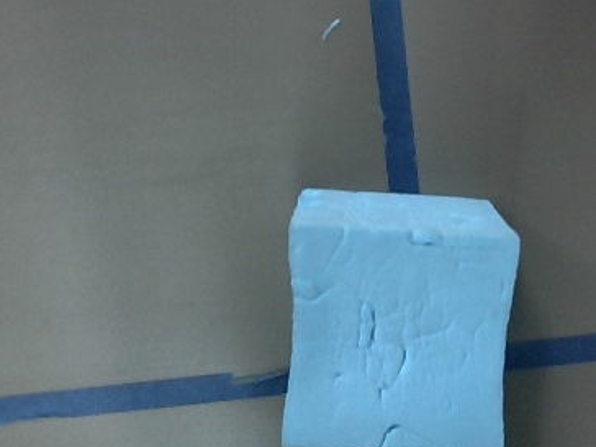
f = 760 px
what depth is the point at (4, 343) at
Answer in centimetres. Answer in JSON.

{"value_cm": 26.7}

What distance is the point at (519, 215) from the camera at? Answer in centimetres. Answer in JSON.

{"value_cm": 24.5}

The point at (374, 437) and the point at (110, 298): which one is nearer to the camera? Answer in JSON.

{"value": "point at (374, 437)"}

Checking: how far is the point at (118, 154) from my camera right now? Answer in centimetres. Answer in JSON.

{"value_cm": 25.1}

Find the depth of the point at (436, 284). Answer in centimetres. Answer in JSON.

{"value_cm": 19.2}

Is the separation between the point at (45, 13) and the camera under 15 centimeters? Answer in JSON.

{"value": false}

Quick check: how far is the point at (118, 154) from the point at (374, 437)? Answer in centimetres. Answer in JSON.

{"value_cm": 12.1}

